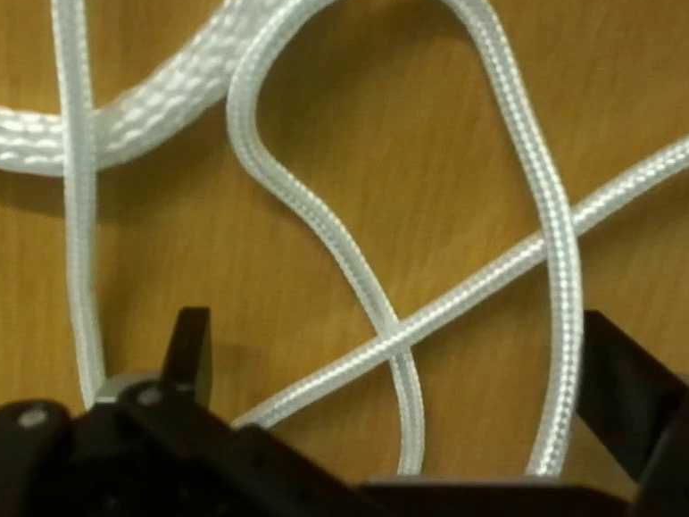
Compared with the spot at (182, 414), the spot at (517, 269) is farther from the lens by 2.5 inches.
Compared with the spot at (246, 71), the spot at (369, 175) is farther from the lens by 1.0 inches.
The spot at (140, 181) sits 6.1 inches from the camera.
